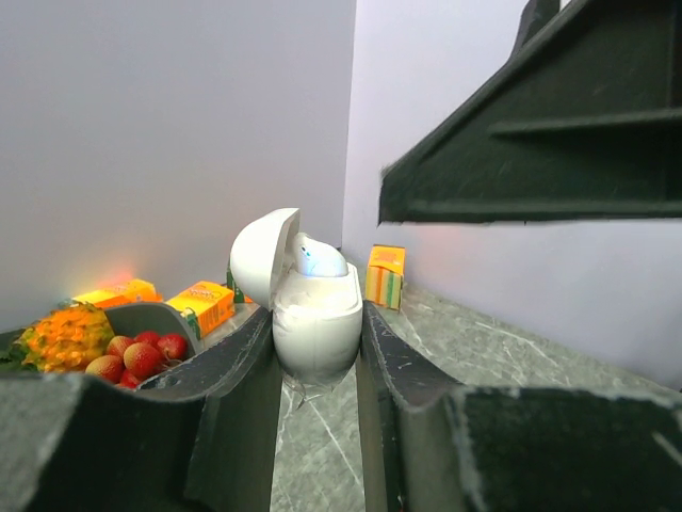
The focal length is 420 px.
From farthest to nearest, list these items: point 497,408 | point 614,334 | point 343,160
point 343,160 → point 614,334 → point 497,408

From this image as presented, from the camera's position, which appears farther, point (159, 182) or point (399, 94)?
point (399, 94)

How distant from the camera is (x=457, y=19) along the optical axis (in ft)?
2.316

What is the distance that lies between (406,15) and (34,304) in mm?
791

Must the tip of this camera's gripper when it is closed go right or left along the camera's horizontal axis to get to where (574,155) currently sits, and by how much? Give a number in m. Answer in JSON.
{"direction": "right", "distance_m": 0.067}

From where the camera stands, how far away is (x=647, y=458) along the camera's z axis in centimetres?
3.1

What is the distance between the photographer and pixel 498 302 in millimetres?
802

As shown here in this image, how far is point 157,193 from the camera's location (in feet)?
2.253

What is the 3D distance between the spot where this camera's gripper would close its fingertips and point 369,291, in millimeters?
644

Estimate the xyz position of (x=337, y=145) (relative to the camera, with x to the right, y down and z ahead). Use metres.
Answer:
(-0.005, -0.251, 0.928)

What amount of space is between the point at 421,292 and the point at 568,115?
753 mm

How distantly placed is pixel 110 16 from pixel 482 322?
0.745 meters

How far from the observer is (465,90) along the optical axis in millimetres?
731

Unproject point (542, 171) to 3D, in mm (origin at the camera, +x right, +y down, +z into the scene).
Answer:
(53, -23, 108)

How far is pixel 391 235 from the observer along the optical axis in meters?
0.933

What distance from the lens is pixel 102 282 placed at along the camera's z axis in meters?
0.676

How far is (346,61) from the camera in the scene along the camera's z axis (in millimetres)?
862

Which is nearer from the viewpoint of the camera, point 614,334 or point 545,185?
point 545,185

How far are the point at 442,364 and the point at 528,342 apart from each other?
0.584ft

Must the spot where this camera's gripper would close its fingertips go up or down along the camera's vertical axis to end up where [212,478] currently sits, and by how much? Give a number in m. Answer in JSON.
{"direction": "down", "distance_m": 0.017}

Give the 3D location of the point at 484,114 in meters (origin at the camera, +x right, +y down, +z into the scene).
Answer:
(0.038, -0.038, 0.110)

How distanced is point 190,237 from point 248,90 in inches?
11.13

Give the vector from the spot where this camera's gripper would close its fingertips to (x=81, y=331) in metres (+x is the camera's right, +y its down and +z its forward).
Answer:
(-0.318, 0.073, 0.369)

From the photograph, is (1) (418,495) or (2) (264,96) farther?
(2) (264,96)

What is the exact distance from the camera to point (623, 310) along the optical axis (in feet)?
2.160

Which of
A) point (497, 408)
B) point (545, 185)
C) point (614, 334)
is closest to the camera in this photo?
point (497, 408)

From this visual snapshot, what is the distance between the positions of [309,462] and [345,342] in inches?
16.25
